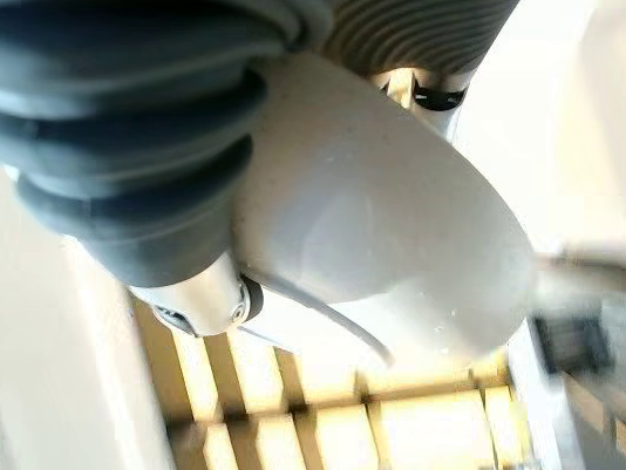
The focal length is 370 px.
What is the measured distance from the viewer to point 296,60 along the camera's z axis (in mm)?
82

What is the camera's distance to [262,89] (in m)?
0.068

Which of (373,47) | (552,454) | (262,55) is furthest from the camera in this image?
(552,454)

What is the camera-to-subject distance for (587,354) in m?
0.509

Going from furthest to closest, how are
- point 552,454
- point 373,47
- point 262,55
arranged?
point 552,454
point 373,47
point 262,55

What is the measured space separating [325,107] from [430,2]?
0.090ft

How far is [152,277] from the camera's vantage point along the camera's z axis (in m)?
0.078

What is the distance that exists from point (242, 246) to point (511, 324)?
94 mm

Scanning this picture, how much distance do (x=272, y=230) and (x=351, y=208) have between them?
2.2 centimetres

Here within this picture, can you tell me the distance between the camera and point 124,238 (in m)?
0.062

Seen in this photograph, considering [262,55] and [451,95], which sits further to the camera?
[451,95]

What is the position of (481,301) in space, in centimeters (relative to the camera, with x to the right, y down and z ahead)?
(5.2, 2.1, 11.5)

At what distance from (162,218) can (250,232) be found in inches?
1.54

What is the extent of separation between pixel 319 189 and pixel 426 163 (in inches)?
1.05

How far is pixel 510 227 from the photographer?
10.8 centimetres

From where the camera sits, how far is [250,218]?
99 mm

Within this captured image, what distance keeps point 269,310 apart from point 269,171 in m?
0.040

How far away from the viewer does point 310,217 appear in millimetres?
99

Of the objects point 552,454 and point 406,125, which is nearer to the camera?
point 406,125

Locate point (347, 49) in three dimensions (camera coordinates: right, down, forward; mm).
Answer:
(7, -40, 86)

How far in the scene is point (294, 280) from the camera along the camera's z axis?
0.338 feet

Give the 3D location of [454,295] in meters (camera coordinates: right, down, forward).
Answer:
(0.043, 0.019, 0.113)
